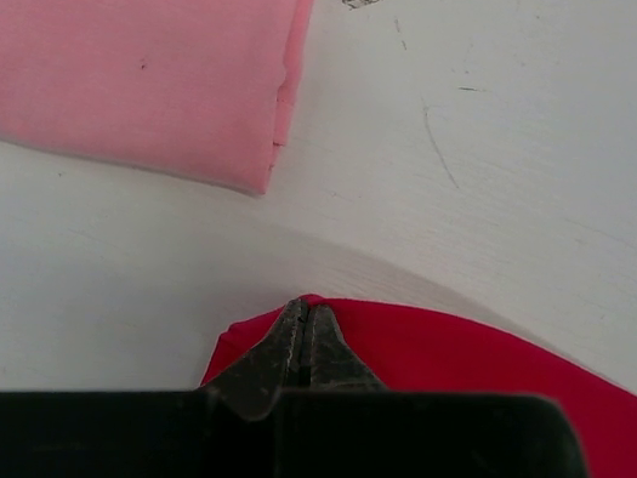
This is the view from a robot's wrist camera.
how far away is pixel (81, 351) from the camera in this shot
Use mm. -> 189
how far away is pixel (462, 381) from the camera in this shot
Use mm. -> 192
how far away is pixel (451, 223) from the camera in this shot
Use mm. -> 210
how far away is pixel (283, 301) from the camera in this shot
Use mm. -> 199
